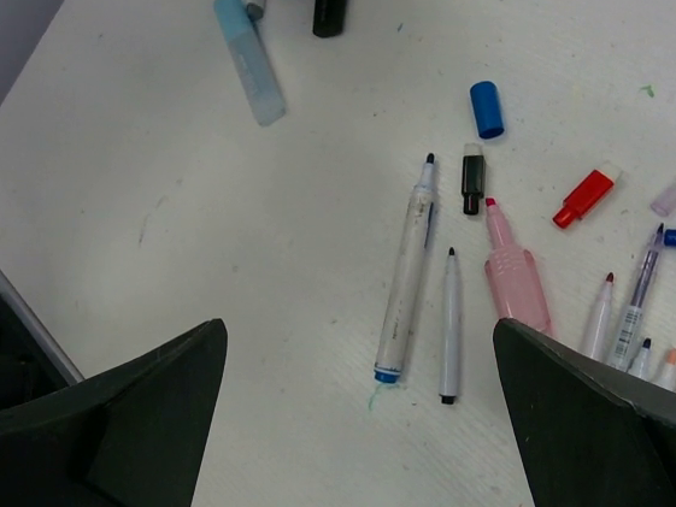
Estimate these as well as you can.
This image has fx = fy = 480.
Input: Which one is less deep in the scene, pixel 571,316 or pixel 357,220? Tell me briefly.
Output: Pixel 571,316, by the look of it.
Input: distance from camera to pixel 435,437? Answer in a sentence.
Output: It's about 0.261m away.
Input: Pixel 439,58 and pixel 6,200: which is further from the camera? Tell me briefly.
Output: Looks like pixel 6,200.
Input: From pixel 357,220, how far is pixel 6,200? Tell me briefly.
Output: ~0.366m
